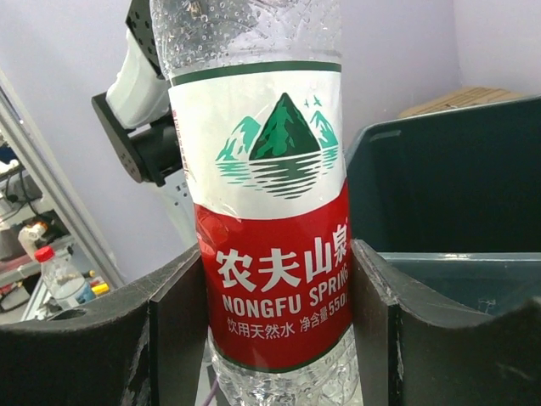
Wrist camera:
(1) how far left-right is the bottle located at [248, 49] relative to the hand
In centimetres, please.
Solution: Probably 0.7 centimeters to the left.
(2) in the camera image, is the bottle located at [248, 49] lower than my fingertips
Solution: Nope.
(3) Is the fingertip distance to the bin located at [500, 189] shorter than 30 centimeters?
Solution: nope
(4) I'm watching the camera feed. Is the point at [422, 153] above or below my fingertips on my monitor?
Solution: In the picture, the point at [422, 153] is above the fingertips.
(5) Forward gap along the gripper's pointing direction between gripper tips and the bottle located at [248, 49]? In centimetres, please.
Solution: Something like 1.0 centimeters.
